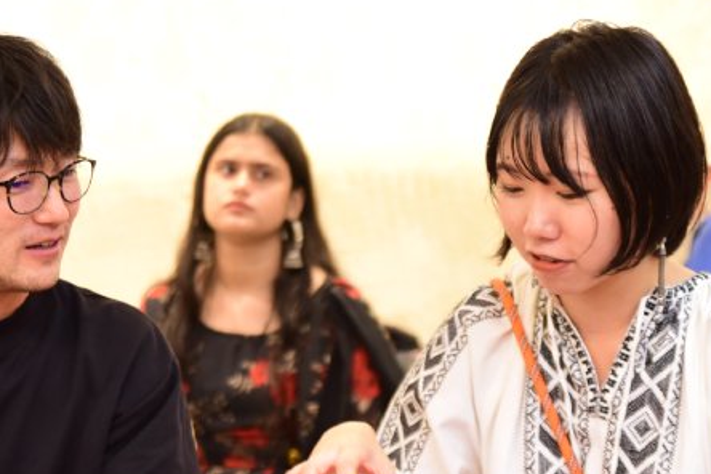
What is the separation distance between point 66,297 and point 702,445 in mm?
944

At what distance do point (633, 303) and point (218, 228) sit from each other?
6.18 feet

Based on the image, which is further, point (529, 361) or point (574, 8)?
point (574, 8)

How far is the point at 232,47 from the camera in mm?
4546

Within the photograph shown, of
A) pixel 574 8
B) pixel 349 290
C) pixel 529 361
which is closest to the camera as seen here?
pixel 529 361

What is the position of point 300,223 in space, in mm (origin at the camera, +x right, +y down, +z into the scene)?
(-147, -36, 3882)

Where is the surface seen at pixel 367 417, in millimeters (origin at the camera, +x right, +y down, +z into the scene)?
(30, 450, 3622)

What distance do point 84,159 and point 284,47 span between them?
8.07 feet

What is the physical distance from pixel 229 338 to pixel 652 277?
1806 millimetres

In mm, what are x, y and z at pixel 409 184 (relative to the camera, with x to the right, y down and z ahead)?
(151, -146, 4128)

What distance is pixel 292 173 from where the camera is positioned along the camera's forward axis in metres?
3.83

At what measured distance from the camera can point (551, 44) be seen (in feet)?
6.25

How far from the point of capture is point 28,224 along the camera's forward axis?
200 centimetres

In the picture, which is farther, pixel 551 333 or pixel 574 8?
pixel 574 8

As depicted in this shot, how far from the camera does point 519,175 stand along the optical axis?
1.85 meters

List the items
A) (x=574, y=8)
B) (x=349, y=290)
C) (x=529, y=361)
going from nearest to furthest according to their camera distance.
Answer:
(x=529, y=361)
(x=349, y=290)
(x=574, y=8)

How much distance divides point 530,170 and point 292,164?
203cm

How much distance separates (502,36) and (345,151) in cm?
70

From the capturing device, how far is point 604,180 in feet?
5.96

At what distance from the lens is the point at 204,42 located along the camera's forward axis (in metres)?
4.54

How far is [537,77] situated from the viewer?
1.86 m

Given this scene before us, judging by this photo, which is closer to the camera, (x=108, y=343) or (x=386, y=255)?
(x=108, y=343)

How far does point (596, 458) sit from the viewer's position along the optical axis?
1962 millimetres
